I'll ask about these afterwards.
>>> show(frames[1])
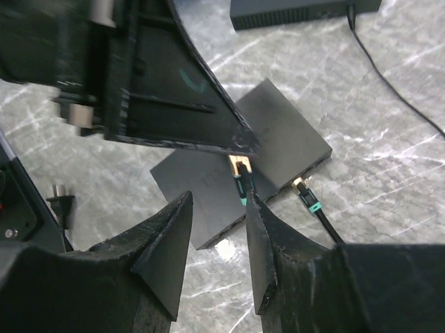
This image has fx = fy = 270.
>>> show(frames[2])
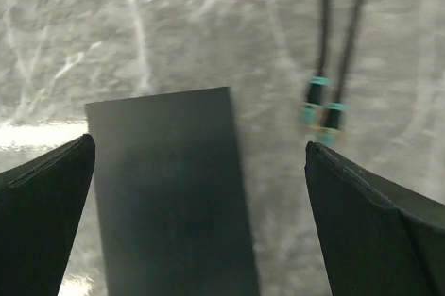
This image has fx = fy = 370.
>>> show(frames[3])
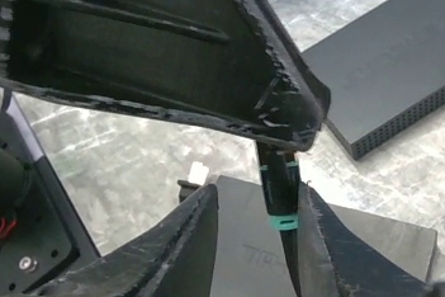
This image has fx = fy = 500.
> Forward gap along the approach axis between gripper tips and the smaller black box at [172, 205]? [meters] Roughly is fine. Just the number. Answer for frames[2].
0.02
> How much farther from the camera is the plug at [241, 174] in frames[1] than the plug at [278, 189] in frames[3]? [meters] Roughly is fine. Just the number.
0.03
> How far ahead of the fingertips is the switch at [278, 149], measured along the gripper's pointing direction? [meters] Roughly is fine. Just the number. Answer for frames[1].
0.10
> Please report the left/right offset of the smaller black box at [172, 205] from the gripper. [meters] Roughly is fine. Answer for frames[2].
left 0.02
